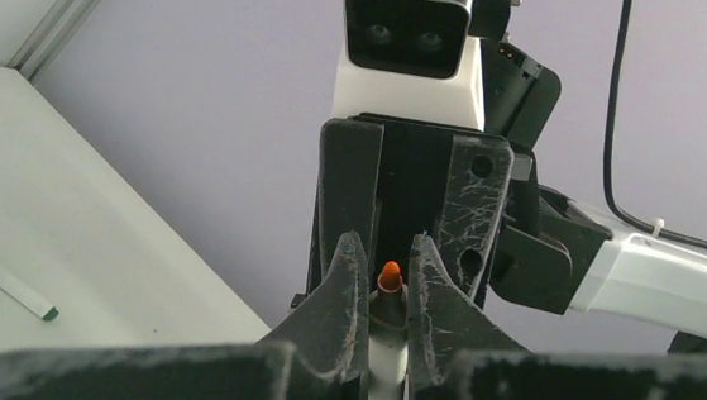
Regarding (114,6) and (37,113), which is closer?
(37,113)

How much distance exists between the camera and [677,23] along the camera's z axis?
0.652 meters

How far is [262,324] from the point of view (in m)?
0.725

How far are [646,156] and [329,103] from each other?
42.6cm

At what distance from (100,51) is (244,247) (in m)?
0.348

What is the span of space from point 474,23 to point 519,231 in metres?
0.131

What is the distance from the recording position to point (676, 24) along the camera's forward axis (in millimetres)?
652

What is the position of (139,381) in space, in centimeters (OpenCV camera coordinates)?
(-1.3, 1.1, 3.5)

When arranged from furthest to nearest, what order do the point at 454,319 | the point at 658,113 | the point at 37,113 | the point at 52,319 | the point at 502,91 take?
the point at 37,113 → the point at 658,113 → the point at 52,319 → the point at 502,91 → the point at 454,319

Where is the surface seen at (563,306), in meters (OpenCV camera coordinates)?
(0.119, 0.060, 0.299)

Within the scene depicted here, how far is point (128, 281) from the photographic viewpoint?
597 millimetres

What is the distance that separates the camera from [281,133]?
76.0 cm

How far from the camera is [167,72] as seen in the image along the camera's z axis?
2.568 feet

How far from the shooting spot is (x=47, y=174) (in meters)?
0.641

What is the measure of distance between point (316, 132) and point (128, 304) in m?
0.322

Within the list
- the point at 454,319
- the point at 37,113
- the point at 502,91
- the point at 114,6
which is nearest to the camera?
the point at 454,319

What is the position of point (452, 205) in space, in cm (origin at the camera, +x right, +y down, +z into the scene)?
(3.4, 0.2, 18.4)

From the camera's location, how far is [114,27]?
79.1 cm

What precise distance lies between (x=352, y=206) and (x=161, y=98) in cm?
67.5

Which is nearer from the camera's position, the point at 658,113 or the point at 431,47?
the point at 431,47

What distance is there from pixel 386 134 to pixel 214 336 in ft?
1.634

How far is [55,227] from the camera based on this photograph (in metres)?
0.582
